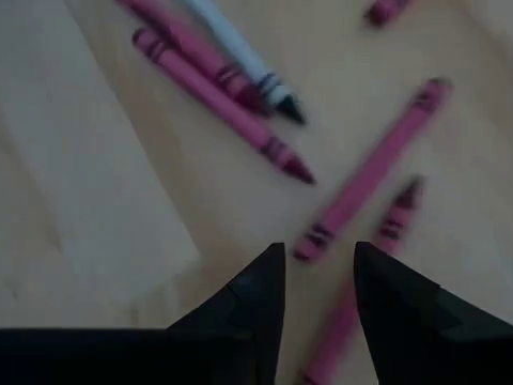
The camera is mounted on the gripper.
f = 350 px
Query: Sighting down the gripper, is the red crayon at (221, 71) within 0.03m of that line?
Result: no
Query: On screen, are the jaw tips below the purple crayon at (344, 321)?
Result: no
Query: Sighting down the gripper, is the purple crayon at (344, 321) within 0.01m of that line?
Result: no
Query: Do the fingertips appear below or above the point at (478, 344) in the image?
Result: above
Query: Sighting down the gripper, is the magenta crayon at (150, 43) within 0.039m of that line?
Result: no
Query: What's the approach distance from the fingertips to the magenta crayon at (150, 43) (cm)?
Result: 5.7cm
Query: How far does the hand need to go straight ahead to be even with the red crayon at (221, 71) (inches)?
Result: 1.8in
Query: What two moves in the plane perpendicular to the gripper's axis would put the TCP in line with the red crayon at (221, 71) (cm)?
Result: left 3.6cm and up 5.3cm
